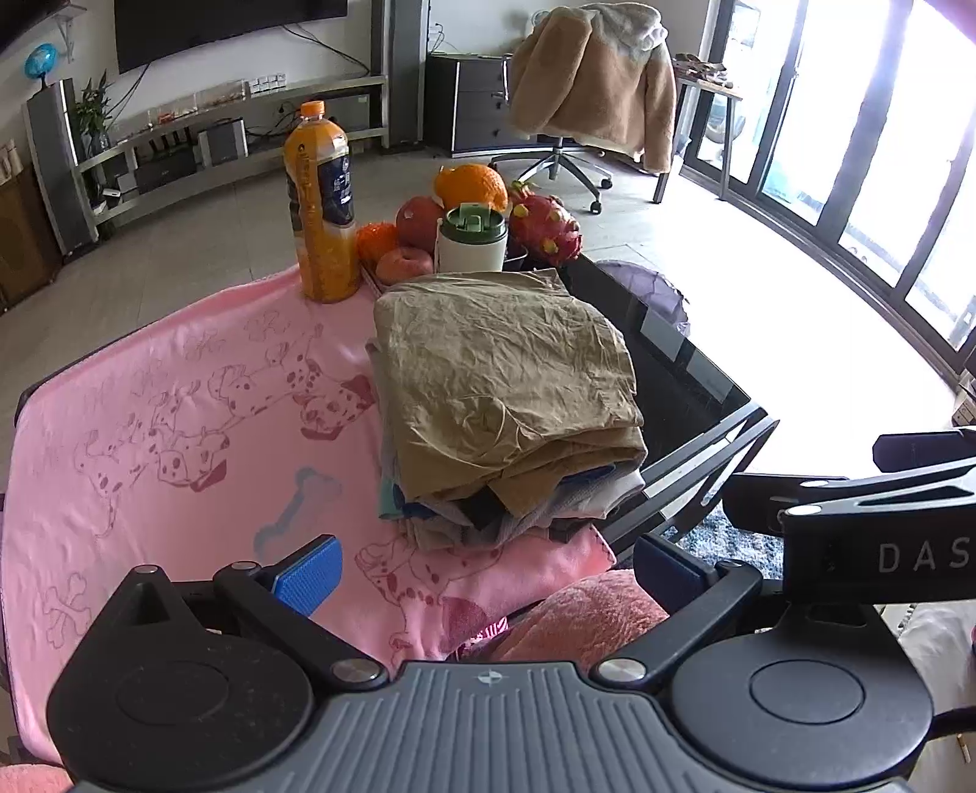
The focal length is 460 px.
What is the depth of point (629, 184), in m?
2.017
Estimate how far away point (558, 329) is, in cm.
38.4
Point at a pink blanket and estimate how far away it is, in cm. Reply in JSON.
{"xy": [221, 433], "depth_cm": 46.1}
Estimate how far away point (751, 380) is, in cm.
116.3
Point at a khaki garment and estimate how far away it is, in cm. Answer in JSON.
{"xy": [513, 383], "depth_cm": 34.8}
